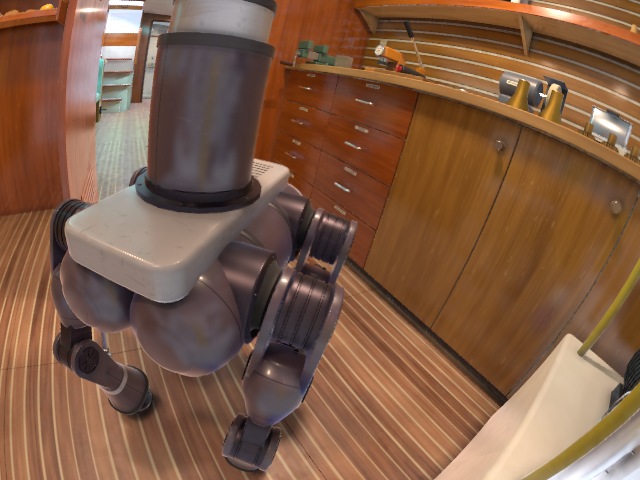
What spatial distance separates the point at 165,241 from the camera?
0.286m

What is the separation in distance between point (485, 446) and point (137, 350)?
954mm

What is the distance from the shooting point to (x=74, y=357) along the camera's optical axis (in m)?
0.378

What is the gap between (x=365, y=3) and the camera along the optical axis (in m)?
1.534

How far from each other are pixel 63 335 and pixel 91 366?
80mm

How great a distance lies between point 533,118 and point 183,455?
1270 mm

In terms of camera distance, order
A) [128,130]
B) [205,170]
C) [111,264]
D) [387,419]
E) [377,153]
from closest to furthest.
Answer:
[111,264], [205,170], [387,419], [377,153], [128,130]

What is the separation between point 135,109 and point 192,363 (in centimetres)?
589.2

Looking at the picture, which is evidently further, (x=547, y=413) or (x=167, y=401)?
(x=167, y=401)

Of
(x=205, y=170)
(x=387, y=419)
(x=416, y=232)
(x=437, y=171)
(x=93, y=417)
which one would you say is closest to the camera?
(x=205, y=170)

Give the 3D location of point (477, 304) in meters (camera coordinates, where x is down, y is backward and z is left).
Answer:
(0.218, -0.906, -0.532)

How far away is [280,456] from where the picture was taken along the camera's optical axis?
2.003ft

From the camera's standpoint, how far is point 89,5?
1.752 ft

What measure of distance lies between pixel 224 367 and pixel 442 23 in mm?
2035

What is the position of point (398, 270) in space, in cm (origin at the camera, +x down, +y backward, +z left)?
(12.3, -118.5, -31.7)

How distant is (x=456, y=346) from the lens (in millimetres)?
982

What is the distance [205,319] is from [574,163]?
0.917 meters

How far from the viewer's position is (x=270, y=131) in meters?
1.862

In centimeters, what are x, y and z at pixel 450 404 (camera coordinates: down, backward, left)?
(55.0, -83.7, -43.6)

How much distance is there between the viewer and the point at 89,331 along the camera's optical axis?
0.437 meters

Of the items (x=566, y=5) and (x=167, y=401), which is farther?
(x=566, y=5)

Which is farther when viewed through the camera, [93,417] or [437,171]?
[437,171]

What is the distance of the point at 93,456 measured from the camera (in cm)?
44.0
